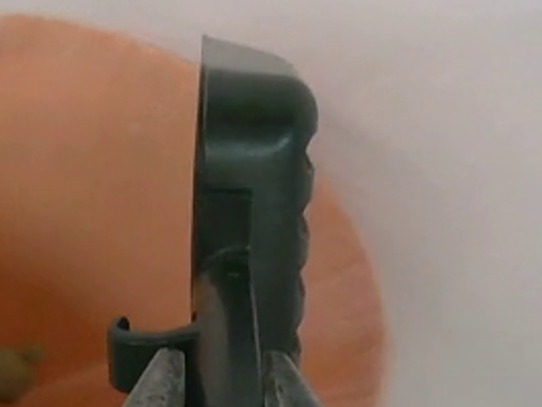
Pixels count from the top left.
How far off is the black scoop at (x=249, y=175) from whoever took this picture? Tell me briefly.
It's 6.7 inches away.
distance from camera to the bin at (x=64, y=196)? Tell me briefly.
The depth is 15.1 inches.
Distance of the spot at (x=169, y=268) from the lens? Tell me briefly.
That's 15.3 inches.
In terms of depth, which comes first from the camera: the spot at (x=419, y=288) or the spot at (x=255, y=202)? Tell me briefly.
The spot at (x=255, y=202) is in front.
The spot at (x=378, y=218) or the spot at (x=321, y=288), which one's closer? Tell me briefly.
It's the spot at (x=321, y=288).
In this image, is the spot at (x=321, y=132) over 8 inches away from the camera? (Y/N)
Y
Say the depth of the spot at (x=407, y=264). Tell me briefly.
16.5 inches, roughly.
